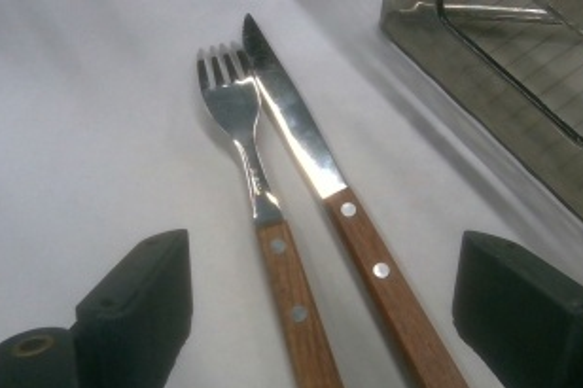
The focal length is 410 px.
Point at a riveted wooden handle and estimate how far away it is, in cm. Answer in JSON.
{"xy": [432, 366], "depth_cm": 14.2}
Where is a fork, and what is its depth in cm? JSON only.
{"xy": [231, 97], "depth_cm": 17.8}
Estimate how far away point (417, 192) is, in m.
0.17
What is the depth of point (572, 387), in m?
0.07
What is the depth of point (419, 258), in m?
0.17
